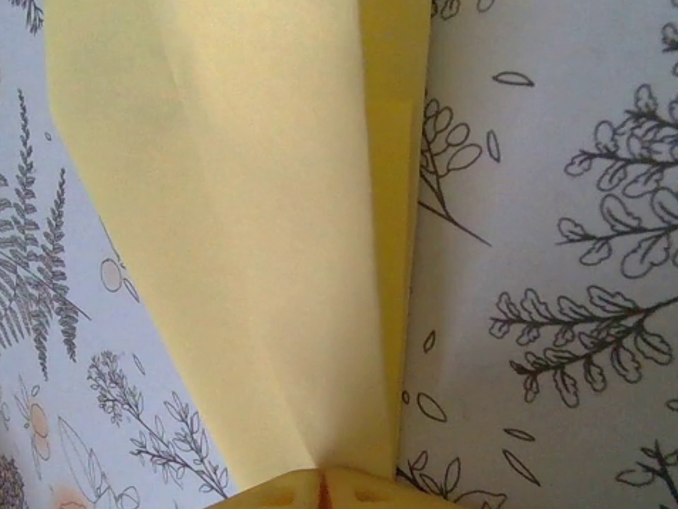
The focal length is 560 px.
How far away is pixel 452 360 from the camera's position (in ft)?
0.251

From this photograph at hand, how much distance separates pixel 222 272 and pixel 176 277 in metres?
0.015

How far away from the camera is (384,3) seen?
0.236 feet

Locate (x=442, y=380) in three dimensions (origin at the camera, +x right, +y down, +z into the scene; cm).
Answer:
(1.5, 1.8, 7.8)

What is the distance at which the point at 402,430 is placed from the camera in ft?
0.272

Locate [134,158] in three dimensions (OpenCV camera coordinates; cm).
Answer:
(-4.1, -1.9, 11.2)

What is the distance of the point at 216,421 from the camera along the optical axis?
107 mm

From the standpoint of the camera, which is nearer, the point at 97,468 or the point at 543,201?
the point at 543,201

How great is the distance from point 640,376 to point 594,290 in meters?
0.011

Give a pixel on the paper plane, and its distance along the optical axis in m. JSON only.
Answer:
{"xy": [245, 199], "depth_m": 0.090}

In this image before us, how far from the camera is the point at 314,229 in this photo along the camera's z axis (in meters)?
0.082

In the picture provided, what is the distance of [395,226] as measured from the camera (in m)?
0.076

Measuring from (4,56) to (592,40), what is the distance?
14.7 cm

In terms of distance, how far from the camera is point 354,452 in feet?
0.281

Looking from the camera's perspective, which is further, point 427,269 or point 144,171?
point 144,171

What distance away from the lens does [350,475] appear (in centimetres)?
8.3

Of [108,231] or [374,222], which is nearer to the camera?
[374,222]

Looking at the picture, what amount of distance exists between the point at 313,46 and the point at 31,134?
0.330 feet
